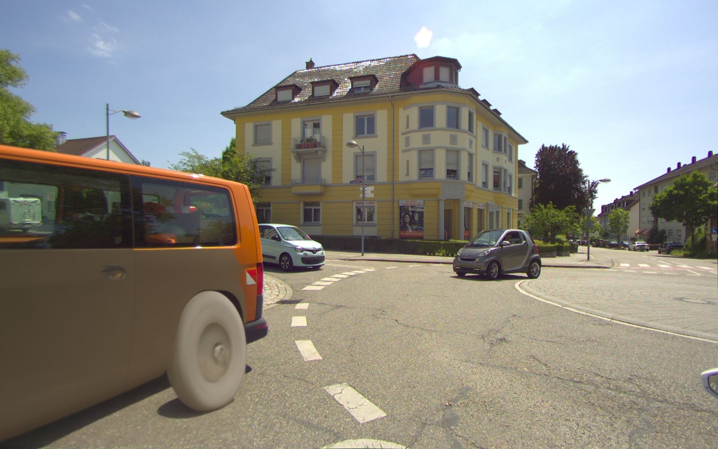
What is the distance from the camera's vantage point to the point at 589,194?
49202 millimetres

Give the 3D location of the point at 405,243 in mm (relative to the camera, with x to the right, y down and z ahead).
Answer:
(2553, 916, 21582)

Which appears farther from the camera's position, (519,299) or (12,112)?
(12,112)

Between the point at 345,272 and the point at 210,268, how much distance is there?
337 inches

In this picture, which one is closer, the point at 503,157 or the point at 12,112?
the point at 12,112

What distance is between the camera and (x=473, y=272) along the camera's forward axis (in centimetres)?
1252

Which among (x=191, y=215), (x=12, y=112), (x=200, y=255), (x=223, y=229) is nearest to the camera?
(x=200, y=255)

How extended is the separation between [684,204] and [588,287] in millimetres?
42160

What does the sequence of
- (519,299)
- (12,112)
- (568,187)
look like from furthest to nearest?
1. (568,187)
2. (12,112)
3. (519,299)

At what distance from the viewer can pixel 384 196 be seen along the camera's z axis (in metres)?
28.0

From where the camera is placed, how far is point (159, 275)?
2.95 metres

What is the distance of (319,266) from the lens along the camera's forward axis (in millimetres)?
13547

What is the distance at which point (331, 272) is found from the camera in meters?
11.8

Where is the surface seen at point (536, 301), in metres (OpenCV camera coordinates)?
(3.42, 1.40, 7.23)

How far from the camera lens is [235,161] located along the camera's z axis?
26.3m

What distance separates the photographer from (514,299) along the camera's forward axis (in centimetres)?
749

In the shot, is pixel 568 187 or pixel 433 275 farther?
pixel 568 187

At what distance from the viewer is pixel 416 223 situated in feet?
91.0

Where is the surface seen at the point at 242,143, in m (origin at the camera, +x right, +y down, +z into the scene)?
(-10.30, -7.02, 31.94)

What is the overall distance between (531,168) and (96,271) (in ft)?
182

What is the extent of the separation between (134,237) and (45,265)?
1.94 feet

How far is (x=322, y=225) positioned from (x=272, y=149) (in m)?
7.70

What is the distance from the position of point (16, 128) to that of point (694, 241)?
65571 mm
